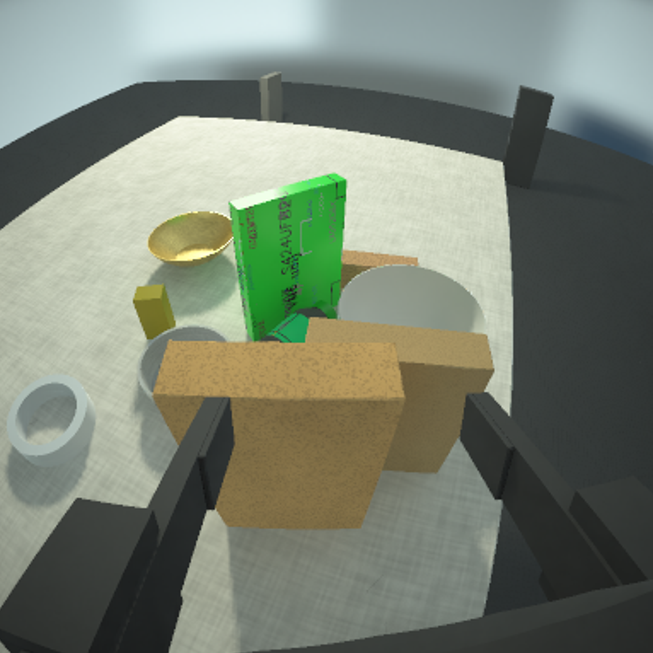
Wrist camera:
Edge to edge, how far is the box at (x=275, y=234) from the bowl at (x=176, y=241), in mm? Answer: Approx. 112 mm.
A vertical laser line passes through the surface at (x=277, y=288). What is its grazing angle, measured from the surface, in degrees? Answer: Approx. 0°.
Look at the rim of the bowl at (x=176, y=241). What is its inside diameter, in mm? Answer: Approx. 123 mm.
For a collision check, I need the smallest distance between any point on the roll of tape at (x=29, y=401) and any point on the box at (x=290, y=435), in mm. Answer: Approx. 156 mm.
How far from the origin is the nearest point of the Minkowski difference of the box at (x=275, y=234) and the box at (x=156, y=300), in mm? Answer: Approx. 86 mm.
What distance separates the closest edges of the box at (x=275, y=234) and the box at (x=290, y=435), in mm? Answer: Approx. 173 mm.
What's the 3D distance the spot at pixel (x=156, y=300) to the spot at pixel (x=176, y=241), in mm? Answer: Approx. 191 mm.
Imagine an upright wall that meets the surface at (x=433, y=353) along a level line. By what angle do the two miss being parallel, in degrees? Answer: Approx. 90°.
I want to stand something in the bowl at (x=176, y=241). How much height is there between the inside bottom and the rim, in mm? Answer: Approx. 35 mm.
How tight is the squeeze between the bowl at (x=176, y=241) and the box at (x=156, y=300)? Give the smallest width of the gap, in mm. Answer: Approx. 72 mm.
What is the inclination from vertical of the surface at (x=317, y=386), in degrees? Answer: Approx. 90°.
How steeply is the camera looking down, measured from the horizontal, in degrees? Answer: Approx. 46°.
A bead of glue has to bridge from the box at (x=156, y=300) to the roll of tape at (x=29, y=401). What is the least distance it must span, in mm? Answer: Approx. 97 mm.
